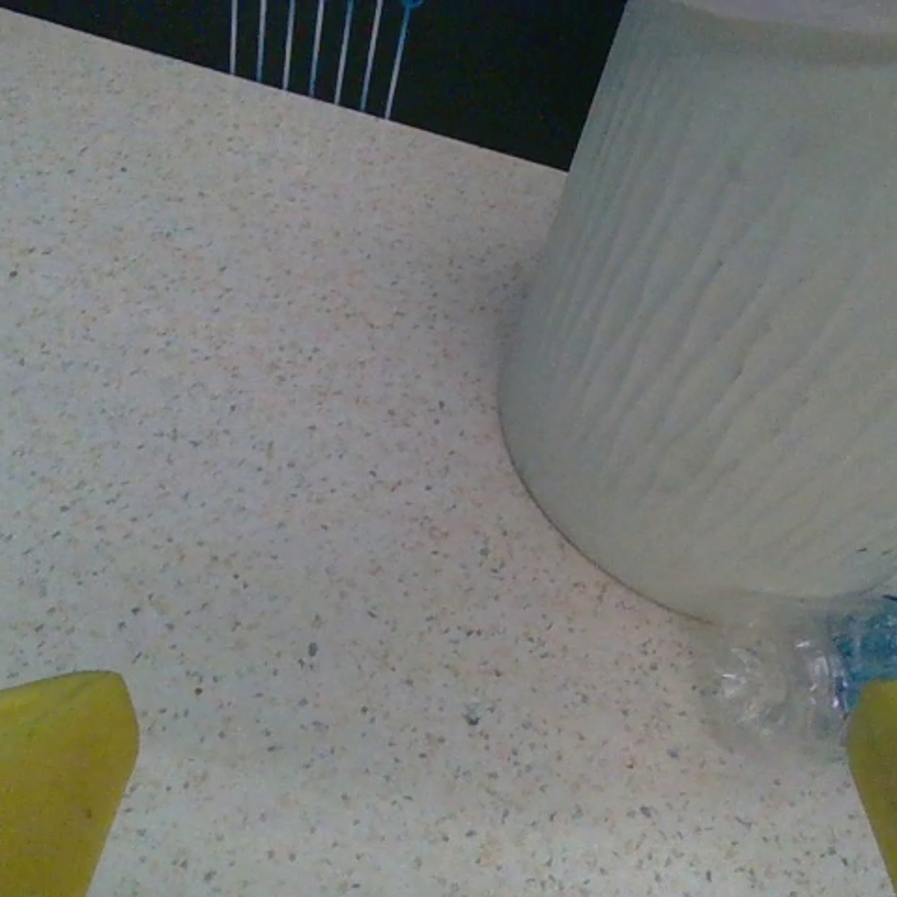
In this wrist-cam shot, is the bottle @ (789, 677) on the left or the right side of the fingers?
Confirmed: right.
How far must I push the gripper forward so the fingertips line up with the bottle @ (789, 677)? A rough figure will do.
About 15 cm.
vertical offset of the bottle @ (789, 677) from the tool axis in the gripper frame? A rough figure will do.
Shift 14 cm down.
